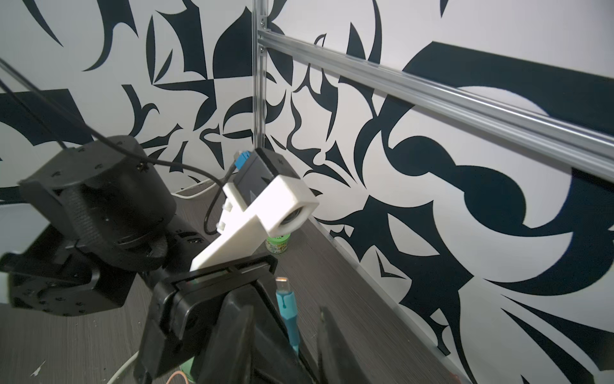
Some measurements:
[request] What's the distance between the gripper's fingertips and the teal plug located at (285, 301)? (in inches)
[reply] 0.9
